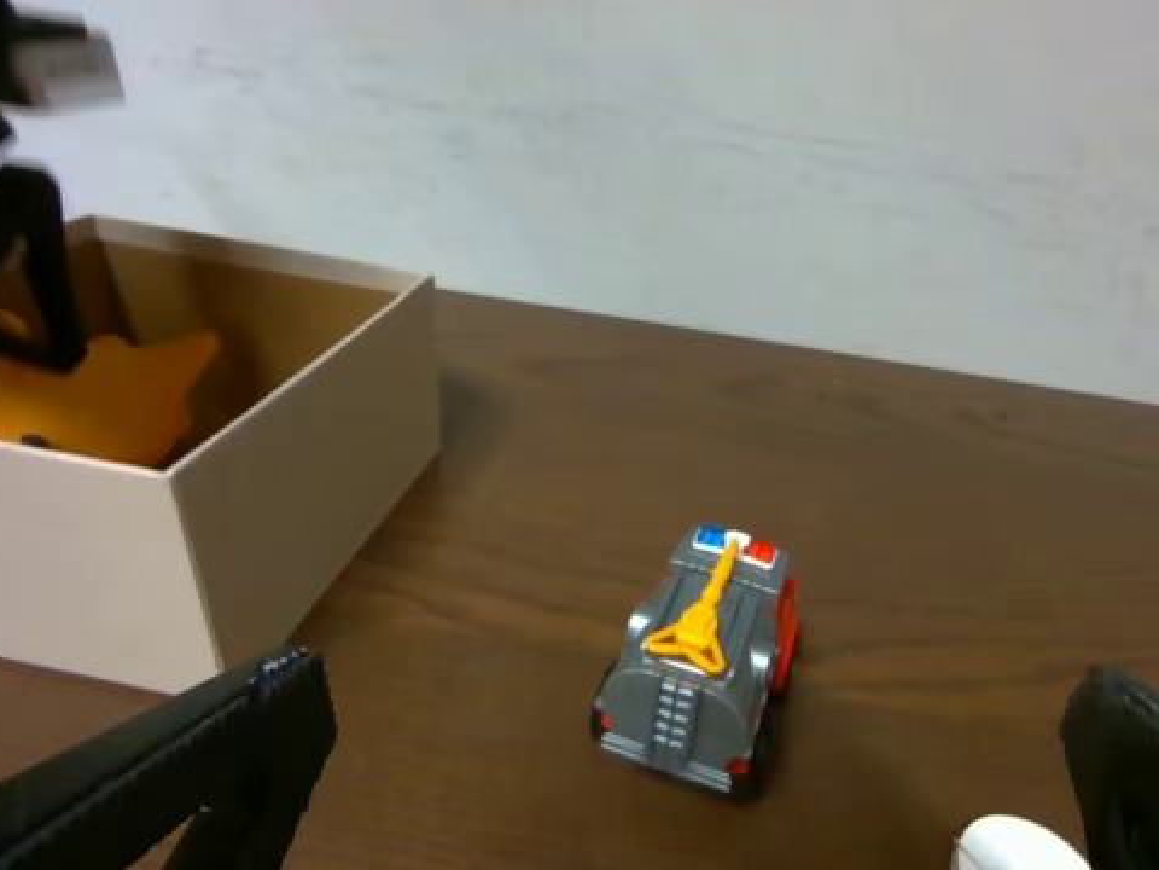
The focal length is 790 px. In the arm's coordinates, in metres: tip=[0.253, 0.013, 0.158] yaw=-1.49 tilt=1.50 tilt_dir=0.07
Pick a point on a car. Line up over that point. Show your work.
Car: at (694, 685)
Spot straight below the gripper: below the image
Offset right in the image ~ 0.008 m
Offset up in the image ~ 0.103 m
Image right, in the arm's axes = (cos(yaw), sin(yaw)) = (cos(-1.49), sin(-1.49)) = (0.081, -0.997)
Image up, in the arm's axes = (-sin(yaw), cos(yaw)) = (0.997, 0.081)
Move = offset right * image right + offset up * image up = 0.008 * (0.081, -0.997) + 0.103 * (0.997, 0.081) = (0.103, 0.000) m
Goal = tip + move = (0.253, 0.013) + (0.103, 0.000) = (0.356, 0.013) m
Distance to move = sqrt(0.103**2 + 0.000**2) = 0.103 m
Lined up already (within 0.02 m)? 0.103 >= 0.02, so no
